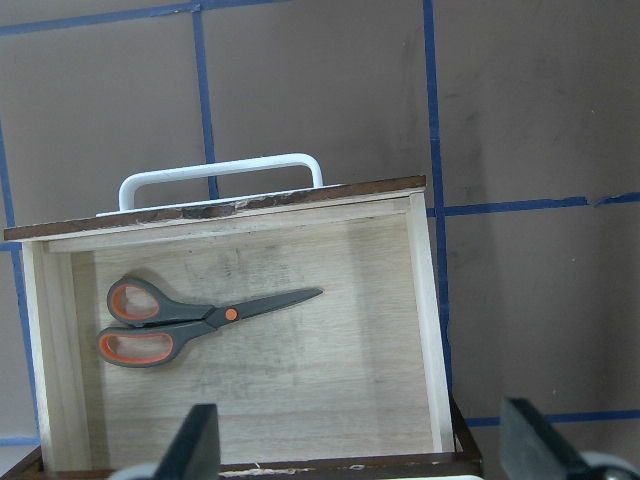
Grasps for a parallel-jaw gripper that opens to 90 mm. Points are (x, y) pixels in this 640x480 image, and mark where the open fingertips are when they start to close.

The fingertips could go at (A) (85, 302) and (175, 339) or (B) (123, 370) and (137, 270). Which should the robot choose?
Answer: B

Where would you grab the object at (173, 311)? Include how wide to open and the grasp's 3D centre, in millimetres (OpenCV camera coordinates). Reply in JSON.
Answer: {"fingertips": [[139, 373], [152, 273]], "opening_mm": 89, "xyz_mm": [-158, 76, 405]}

